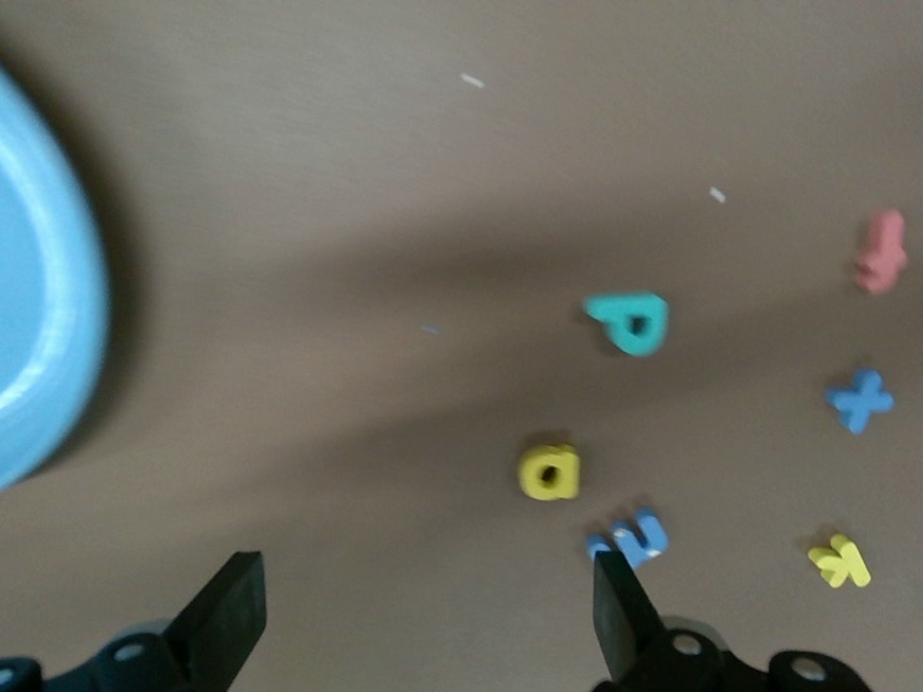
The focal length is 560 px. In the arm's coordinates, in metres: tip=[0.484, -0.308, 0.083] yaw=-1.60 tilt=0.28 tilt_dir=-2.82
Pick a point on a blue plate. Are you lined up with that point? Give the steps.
Blue plate: at (52, 277)
Going straight down, the gripper lands at: (422, 428)
Error right in the image: about -0.127 m
Error up in the image: about 0.075 m
Image right, in the arm's axes = (cos(yaw), sin(yaw)) = (cos(-1.60), sin(-1.60)) = (-0.029, -1.000)
Image up, in the arm's axes = (-sin(yaw), cos(yaw)) = (1.000, -0.029)
Move = error right * image right + error up * image up = -0.127 * (-0.029, -1.000) + 0.075 * (1.000, -0.029) = (0.079, 0.125) m
Goal = tip + move = (0.484, -0.308) + (0.079, 0.125) = (0.563, -0.183) m
Length of the move = sqrt(0.079^2 + 0.125^2) = 0.148 m
Lined up (within 0.02 m)? 0.148 >= 0.02, so no
